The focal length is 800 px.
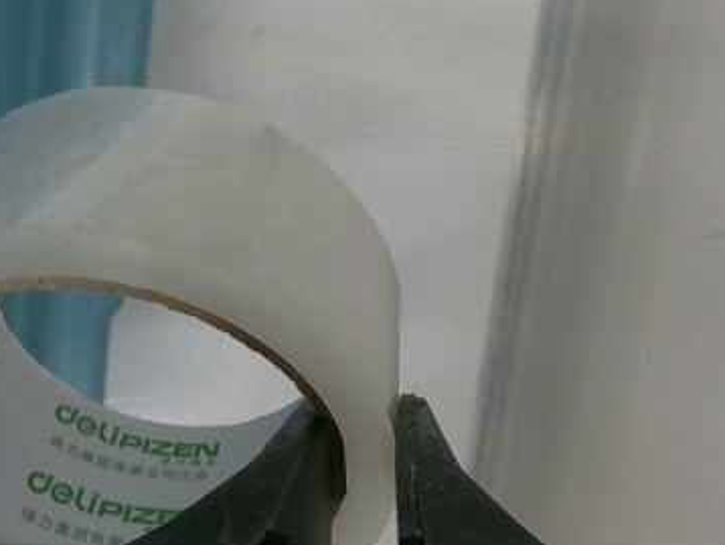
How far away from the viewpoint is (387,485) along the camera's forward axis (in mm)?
136

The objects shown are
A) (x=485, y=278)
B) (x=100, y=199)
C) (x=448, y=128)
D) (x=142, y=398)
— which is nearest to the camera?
(x=100, y=199)

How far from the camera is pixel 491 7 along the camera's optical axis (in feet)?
1.305

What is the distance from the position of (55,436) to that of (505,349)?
0.321 meters

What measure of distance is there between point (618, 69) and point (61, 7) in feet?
0.924

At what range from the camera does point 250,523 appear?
0.278 ft

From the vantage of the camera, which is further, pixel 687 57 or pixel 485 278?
pixel 485 278

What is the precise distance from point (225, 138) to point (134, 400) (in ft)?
0.833

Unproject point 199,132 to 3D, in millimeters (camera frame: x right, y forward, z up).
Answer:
(-28, 139, 24)

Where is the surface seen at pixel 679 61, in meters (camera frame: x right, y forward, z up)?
(0.157, 0.392, 0.105)

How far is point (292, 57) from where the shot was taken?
361 millimetres

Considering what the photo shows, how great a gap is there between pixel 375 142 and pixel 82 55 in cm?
14.1

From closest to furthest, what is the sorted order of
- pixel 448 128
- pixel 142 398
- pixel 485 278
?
pixel 142 398 → pixel 448 128 → pixel 485 278

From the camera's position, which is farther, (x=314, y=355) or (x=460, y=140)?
(x=460, y=140)

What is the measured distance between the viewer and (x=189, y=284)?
4.49 inches

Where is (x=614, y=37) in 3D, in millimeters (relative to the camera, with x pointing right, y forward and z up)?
(138, 433, 128)

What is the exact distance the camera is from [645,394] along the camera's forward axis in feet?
1.333

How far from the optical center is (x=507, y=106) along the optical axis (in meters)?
0.416

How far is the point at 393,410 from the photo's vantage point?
0.437 ft

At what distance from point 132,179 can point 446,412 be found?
351 millimetres

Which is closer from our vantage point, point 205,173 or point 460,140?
point 205,173

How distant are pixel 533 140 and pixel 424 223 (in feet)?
0.262

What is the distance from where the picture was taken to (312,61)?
0.366 meters
